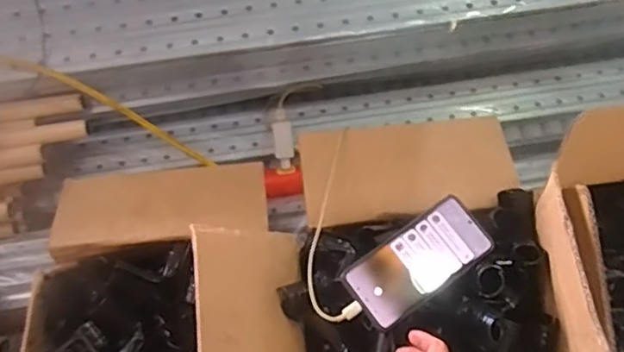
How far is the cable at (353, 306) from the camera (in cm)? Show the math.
Edges: (340, 133), (356, 316)
Real size across the view ≈ 21.4 cm
Size in the image = √((356 − 340)² + (316 − 133)²) = 184 px
Focal length ≈ 610 px
Depth = focal length × real size / size in the image = 610 × 21.4 / 184 = 70.9 cm
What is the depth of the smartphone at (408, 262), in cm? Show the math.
Edges: (360, 304), (475, 219)
Real size across the view ≈ 15.6 cm
Size in the image = √((475 − 360)² + (304 − 219)²) = 143 px
Depth = focal length × real size / size in the image = 610 × 15.6 / 143 = 66.5 cm
